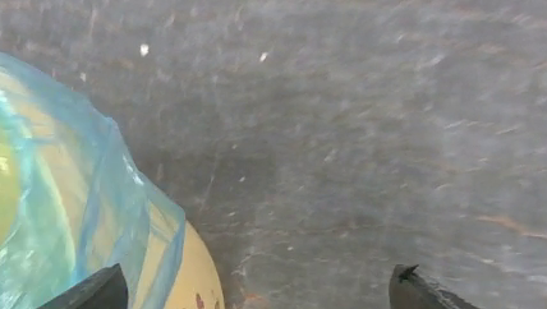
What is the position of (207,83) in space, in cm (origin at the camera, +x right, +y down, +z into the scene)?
(-5.1, -5.4, 43.5)

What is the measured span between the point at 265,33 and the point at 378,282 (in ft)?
0.680

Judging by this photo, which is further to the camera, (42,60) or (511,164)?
(42,60)

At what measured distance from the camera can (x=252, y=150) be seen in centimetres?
41.6

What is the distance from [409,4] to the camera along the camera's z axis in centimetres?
42.6

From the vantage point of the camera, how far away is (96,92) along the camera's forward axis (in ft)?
1.472

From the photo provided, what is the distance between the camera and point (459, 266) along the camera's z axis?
0.372 meters

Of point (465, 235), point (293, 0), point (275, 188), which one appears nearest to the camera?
point (465, 235)

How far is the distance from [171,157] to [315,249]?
0.427 ft

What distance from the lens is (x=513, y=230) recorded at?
0.372 meters

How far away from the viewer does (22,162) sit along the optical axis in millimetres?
161

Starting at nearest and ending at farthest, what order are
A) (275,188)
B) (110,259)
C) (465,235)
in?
(110,259), (465,235), (275,188)

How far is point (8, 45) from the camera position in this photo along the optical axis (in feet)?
1.553

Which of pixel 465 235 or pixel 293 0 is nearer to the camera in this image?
pixel 465 235

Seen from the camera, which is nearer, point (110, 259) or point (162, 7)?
point (110, 259)

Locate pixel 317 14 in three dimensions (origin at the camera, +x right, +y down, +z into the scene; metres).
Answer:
(0.033, -0.105, 0.436)

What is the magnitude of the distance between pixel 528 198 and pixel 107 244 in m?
0.308

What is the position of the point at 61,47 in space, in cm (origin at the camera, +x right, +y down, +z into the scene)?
(-17.5, -8.7, 46.5)

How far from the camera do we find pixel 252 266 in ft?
1.289

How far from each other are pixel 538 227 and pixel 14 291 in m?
0.334

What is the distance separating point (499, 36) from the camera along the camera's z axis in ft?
1.344

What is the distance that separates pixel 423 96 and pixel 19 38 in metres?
0.333

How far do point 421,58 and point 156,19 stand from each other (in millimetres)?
210
